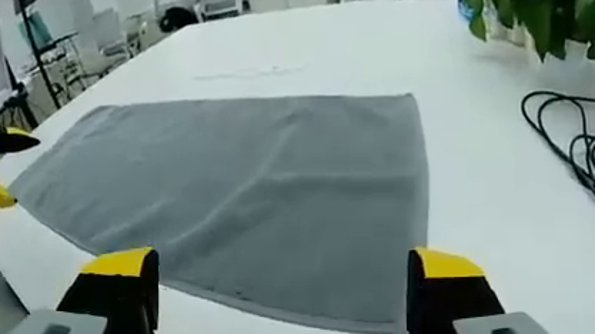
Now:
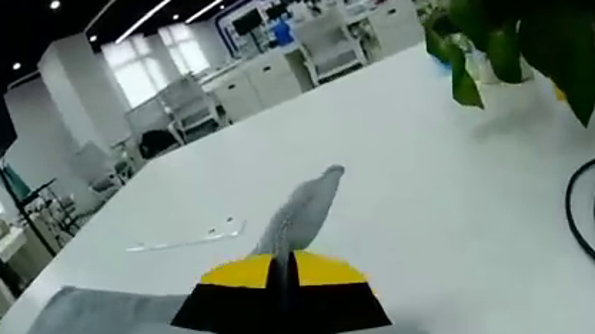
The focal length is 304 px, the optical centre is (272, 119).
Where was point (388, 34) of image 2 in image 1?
out of view
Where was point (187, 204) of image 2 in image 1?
[243, 53]
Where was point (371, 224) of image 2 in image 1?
[400, 79]
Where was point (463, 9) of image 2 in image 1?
out of view
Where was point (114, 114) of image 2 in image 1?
out of view
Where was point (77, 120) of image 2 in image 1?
out of view
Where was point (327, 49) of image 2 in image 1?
out of view
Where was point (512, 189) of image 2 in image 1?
[491, 86]
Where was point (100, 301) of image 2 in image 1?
[159, 110]
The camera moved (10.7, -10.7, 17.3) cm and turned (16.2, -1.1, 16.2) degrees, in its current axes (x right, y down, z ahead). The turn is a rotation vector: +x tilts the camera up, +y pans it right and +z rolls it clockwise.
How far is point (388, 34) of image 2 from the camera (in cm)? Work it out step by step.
Same point in image 1: out of view, so can't triangulate
Depth ≈ 233.3 cm
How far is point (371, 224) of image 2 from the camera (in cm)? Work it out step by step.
Same point in image 1: (400, 79)
Lens distortion: too large to triangulate
Depth ≈ 30.5 cm
